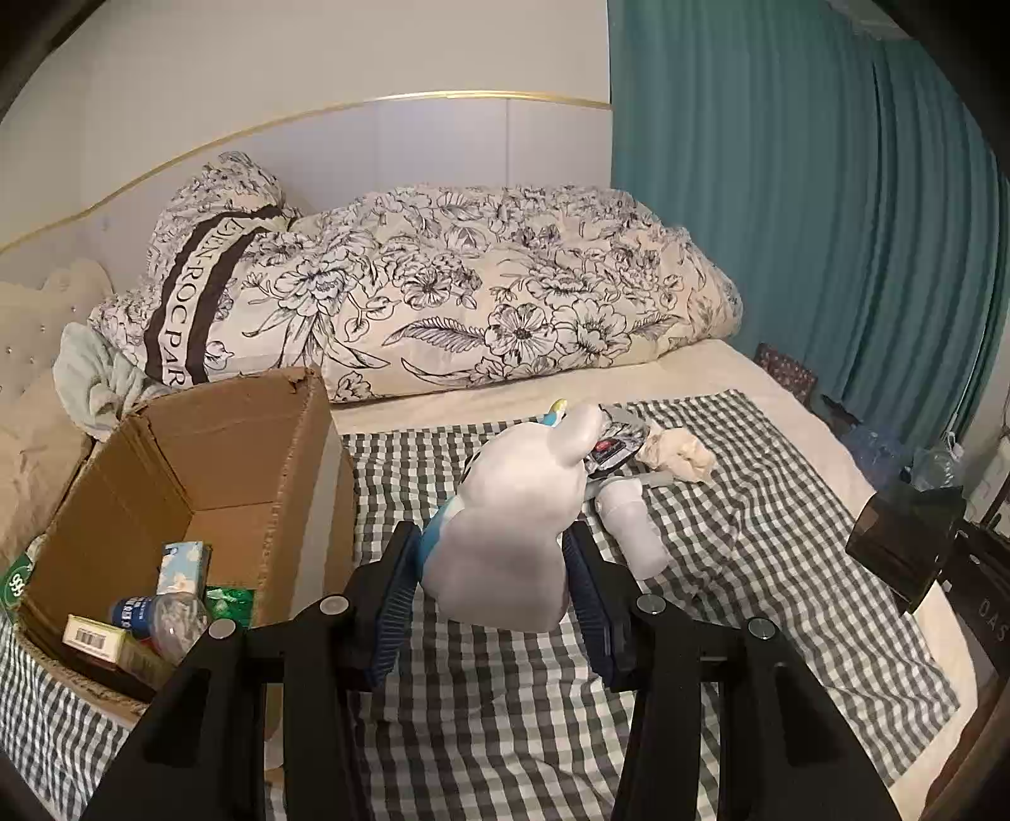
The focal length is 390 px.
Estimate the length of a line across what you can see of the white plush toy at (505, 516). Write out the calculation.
Real size ≈ 5.7 cm
Edges: (483, 625), (525, 423)
Size in pixels = √((525 - 483)² + (625 - 423)²) = 206 px
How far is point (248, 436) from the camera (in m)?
0.316
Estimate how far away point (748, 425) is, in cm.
43.8
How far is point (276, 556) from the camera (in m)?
0.155
